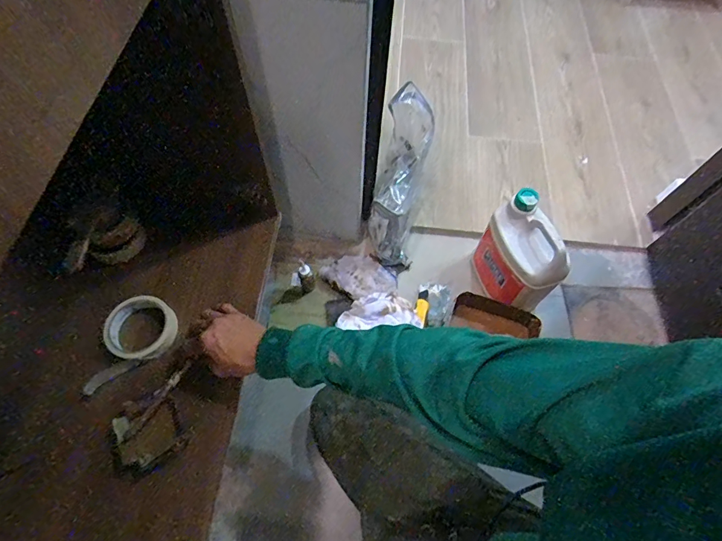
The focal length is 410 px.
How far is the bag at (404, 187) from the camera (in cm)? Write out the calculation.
Opposite edges: (415, 84), (385, 267)
Real size: about 40.6 cm
Size in pixels = sqrt((415 - 385)^2 + (267 - 84)^2) = 185 px
Depth = focal length * real size / size in pixels = 410 * 40.6 / 185 = 90.0 cm
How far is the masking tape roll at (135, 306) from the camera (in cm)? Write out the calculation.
Opposite edges: (102, 327), (178, 327)
Real size: about 11.2 cm
Size in pixels = 178 - 102 = 76 px
Depth = focal length * real size / size in pixels = 410 * 11.2 / 76 = 60.4 cm
